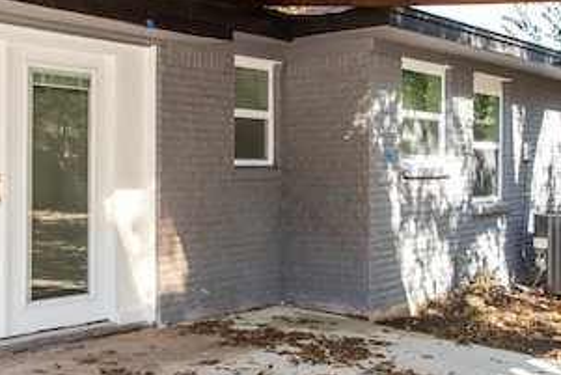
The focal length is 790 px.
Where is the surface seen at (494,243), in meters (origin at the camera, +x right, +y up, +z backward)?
(2.76, -0.72, -10.23)

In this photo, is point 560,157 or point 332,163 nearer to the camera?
point 332,163

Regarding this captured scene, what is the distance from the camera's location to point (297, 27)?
8.03m

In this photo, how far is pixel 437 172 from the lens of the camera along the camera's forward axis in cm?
887

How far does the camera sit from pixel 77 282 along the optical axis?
21.5 feet

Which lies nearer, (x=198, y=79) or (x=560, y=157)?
(x=198, y=79)

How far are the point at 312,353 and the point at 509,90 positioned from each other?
5.84 meters

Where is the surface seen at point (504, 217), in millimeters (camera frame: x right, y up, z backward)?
(2944, -392, -10471)

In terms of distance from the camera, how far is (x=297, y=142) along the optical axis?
8.31 metres

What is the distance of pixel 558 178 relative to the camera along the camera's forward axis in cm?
1197

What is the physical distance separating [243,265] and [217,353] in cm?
180

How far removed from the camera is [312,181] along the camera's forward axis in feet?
26.9

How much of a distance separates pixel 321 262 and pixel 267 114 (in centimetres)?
163

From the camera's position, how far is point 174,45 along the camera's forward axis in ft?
23.3

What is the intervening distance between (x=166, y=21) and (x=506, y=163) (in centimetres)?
572

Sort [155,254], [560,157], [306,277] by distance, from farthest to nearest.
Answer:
[560,157]
[306,277]
[155,254]

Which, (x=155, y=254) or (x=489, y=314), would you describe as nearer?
(x=155, y=254)

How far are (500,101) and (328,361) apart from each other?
224 inches

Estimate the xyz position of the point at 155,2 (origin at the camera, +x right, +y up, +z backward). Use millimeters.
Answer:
(-1027, 1517, -6472)

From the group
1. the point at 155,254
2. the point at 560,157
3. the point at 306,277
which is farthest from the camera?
the point at 560,157

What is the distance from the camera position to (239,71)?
797cm

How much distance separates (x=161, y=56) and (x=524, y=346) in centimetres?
410

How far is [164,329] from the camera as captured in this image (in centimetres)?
695
